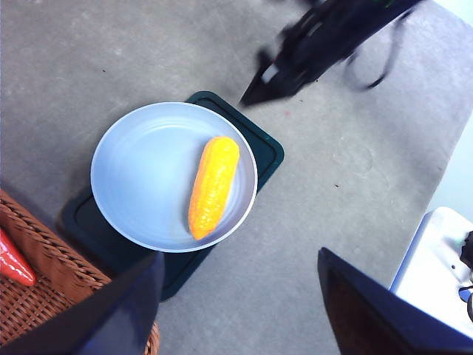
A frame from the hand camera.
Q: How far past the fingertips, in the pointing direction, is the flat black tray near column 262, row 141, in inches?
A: 14.9 in
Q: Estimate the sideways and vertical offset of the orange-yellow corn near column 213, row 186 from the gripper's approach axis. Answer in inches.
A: left: 1.5 in, then down: 3.3 in
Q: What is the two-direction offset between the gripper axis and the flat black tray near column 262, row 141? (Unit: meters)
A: right: 0.029 m, then down: 0.052 m
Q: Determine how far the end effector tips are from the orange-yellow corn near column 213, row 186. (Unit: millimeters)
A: 294 mm
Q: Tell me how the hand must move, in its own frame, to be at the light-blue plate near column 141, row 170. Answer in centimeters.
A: left: 13.4 cm, then down: 7.5 cm, then forward: 31.3 cm
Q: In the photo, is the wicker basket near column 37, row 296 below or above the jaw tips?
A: below
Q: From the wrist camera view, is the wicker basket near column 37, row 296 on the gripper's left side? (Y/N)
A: Y
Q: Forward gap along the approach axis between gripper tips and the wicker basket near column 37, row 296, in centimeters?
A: 18.3 cm
